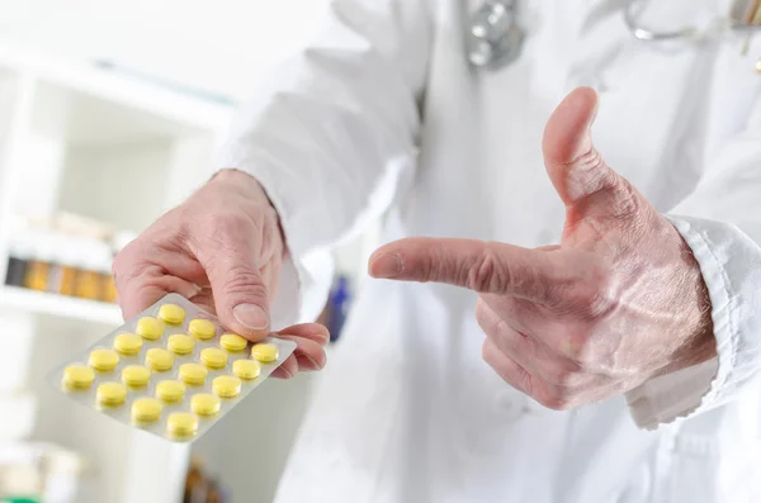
Range to the blister pack of pills seen at [170, 370]?
Options: 50.4cm | 26.8cm | 14.2cm
-> 50.4cm
Range to the surface at [345, 47]?
Options: 69.8cm | 10.5cm | 19.7cm | 37.1cm
-> 69.8cm
Range to the surface at [647, 108]?
Options: 63.5cm | 115.2cm | 35.0cm | 209.0cm
-> 63.5cm
Range to the surface at [349, 359]?
Options: 70.4cm | 124.1cm
-> 70.4cm
